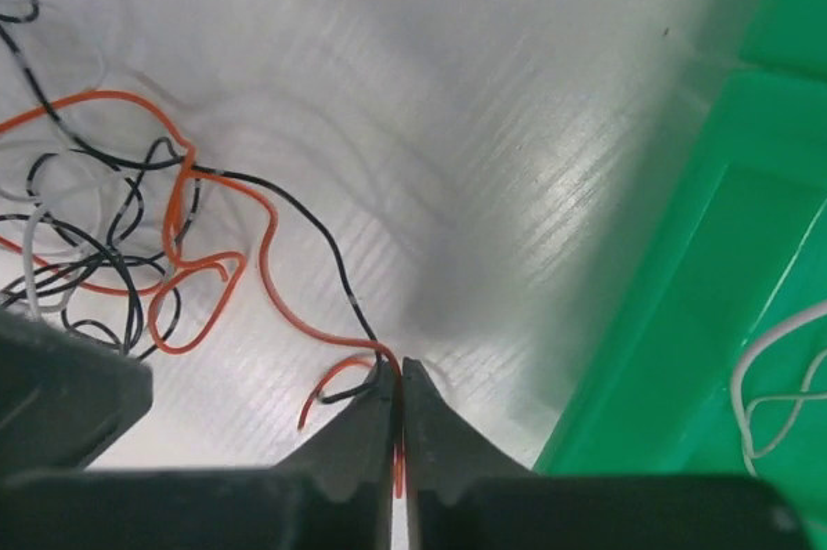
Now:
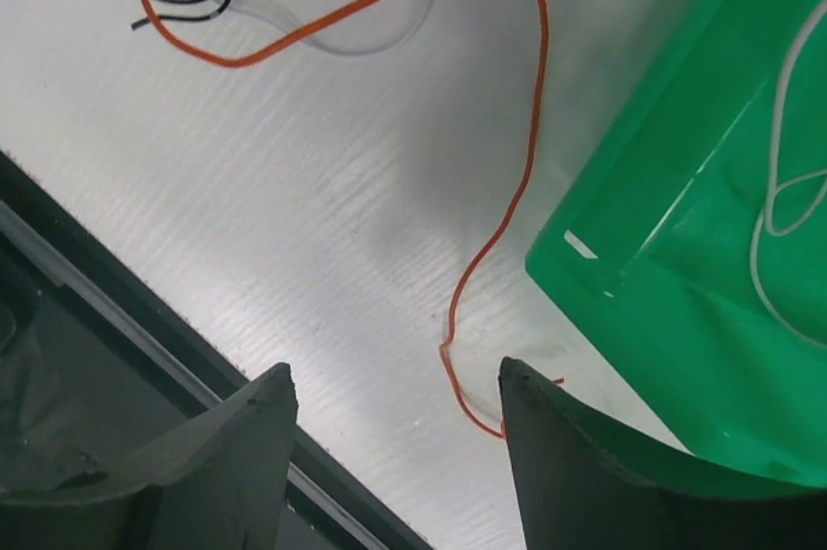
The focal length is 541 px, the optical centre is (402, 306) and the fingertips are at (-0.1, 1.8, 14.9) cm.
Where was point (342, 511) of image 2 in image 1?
out of view
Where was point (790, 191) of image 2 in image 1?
[761, 408]
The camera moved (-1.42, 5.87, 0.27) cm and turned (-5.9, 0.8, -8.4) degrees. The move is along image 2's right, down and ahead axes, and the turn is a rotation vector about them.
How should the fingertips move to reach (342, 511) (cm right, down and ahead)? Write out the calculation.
Same point in image 1: out of view, so can't triangulate
Depth by eye ≈ 25.3 cm
Right of the camera = (x - centre x) · depth / focal length = (342 - 402) · 25.3 / 541 = -2.8 cm
Down from the camera = (y - centre y) · depth / focal length = (511 - 306) · 25.3 / 541 = 9.6 cm
Offset = (right, down, depth) - fingertips = (-2.8, 9.6, 25.3) - (-0.1, 1.8, 14.9) = (-2.7, 7.8, 10.4) cm
Would closing now pinch that exact spot? no
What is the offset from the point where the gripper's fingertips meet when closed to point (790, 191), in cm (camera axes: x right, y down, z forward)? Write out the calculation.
Same point in image 1: (761, 408)
Lens distortion: small
Without the rotation = (761, 408) rotated by (5.9, -0.8, 8.4) degrees = (730, 400)
Parallax in y = 400 - 191 = 209 px
Pixels from centre = 400 - 306 = 94 px
Depth = (focal length · move down - pixels from centre · move ahead) / parallax = (541 · 5.87 - 94 · 0.27) / 209 = (3175.67 - 25.38) / 209 = 3150.29 / 209 = 15.1 cm
Right of the camera ≈ 11.0 cm
Down from the camera ≈ -3.3 cm
Offset = (right, down, depth) - fingertips = (11.0, -3.3, 15.1) - (-0.1, 1.8, 14.9) = (11.1, -5.1, 0.2) cm
Would closing now pinch that exact spot? no
